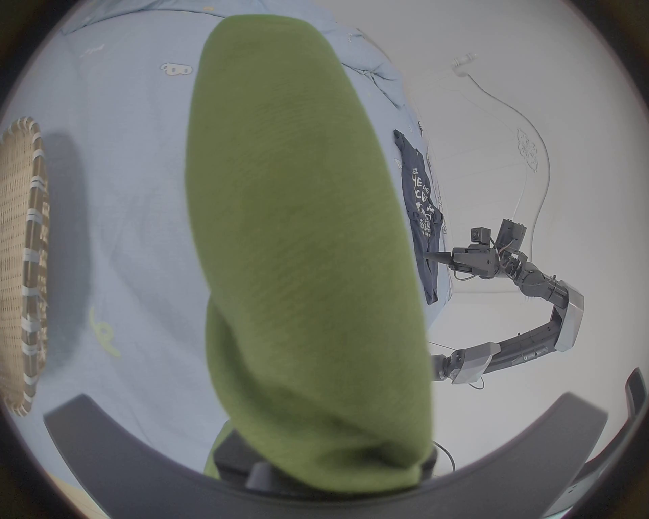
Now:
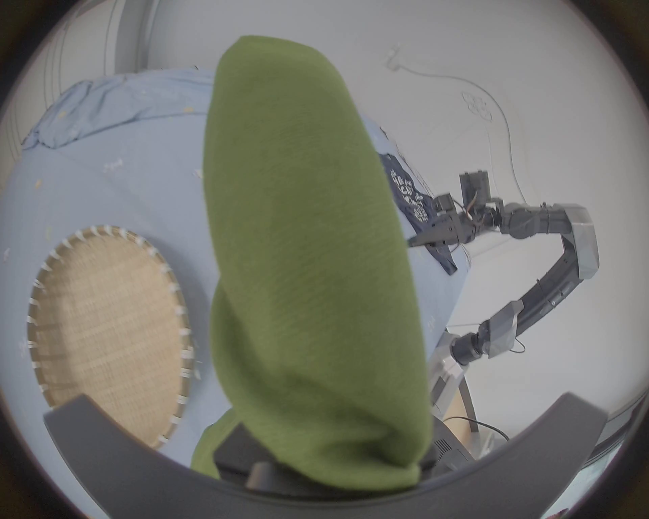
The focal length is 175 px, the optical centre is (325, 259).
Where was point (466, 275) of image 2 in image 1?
[442, 308]
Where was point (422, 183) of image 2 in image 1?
[437, 196]
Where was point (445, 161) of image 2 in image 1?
[470, 185]
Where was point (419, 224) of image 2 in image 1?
[420, 237]
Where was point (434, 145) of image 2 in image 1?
[467, 164]
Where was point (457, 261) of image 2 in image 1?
[439, 292]
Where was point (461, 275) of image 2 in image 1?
[438, 306]
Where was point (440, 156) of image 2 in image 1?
[467, 178]
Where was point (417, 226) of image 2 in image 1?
[417, 237]
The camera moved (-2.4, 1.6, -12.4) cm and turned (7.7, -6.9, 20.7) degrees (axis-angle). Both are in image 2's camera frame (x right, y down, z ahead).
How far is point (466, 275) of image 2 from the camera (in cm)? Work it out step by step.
In image 1: (442, 308)
Lens distortion: too large to triangulate
Depth ≈ 75.3 cm
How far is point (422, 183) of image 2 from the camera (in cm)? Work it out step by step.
In image 1: (437, 196)
Lens distortion: too large to triangulate
Depth ≈ 91.6 cm
